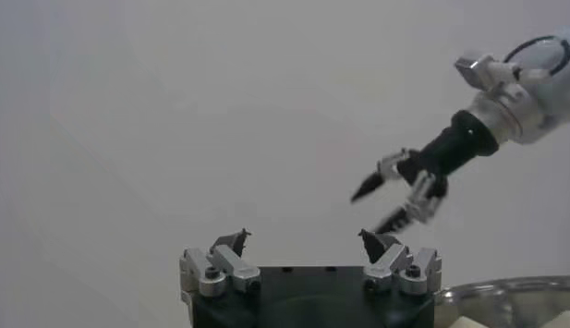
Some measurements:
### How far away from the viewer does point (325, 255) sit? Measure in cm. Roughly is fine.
64cm

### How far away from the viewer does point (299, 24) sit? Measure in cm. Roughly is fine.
73cm

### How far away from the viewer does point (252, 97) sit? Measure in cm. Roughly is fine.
70cm

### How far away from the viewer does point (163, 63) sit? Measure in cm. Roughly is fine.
70cm

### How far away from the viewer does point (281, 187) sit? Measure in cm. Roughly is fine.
66cm

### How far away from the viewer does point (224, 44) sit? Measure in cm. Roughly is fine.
72cm

